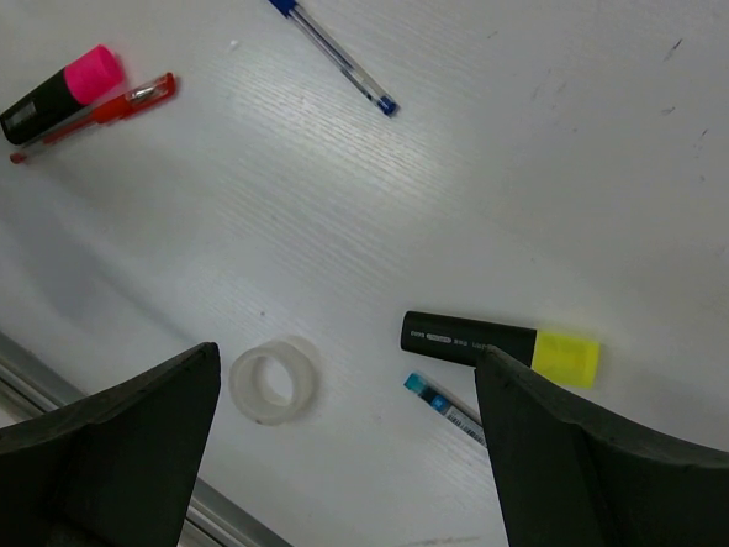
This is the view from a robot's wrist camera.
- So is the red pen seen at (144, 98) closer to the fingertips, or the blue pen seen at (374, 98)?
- the blue pen
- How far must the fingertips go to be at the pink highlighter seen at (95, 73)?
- 28.3 cm
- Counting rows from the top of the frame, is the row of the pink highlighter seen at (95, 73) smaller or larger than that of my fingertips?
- smaller
